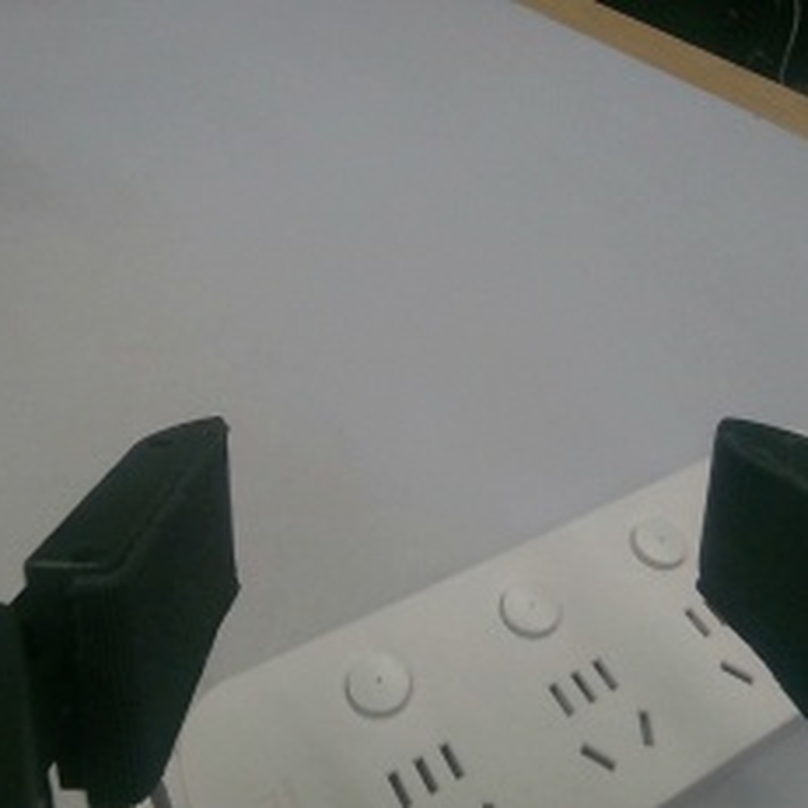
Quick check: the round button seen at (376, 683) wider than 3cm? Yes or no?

no

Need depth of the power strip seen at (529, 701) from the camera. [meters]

roughly 0.174m

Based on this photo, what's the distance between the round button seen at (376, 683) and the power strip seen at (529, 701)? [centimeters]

roughly 3.6cm

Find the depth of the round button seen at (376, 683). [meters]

roughly 0.173m

